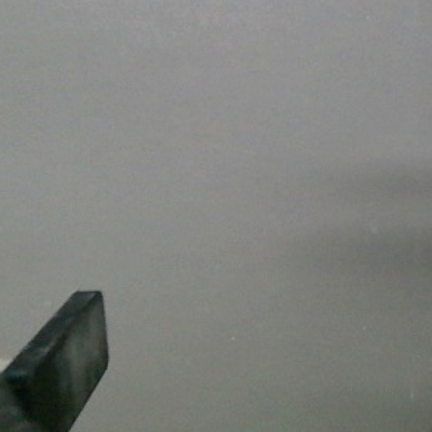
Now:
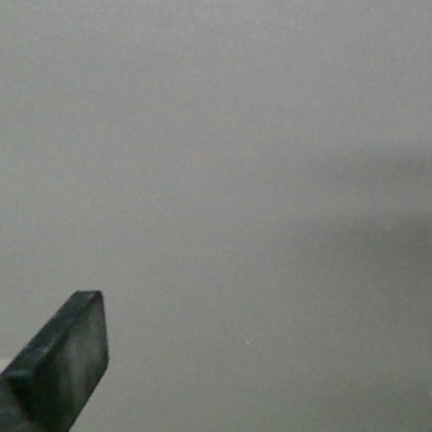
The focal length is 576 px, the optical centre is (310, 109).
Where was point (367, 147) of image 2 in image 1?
[358, 150]
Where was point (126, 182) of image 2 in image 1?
[120, 176]
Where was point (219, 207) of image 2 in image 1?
[211, 204]
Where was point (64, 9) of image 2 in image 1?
[67, 5]
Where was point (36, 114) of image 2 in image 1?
[35, 106]
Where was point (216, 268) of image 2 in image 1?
[205, 264]
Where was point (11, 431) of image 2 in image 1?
on the gripper
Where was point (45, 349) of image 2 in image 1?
on the gripper
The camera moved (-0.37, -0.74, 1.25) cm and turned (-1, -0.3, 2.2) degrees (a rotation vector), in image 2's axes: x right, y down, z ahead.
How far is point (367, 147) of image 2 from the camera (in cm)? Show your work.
Match in image 1: (358, 150)
Lens distortion: small
Corrected for the turn = (358, 150) rotated by (1, 0.3, -2.2) degrees = (362, 138)
Shift in y = 138 - 147 = -9 px, too small to triangulate
Depth by eye ≈ 53.4 cm
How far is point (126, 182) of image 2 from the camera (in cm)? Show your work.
Match in image 1: (120, 176)
Lens distortion: small
Corrected for the turn = (120, 176) rotated by (1, 0.3, -2.2) degrees = (126, 173)
Shift in y = 173 - 182 = -9 px, too small to triangulate
Depth by eye ≈ 54.3 cm
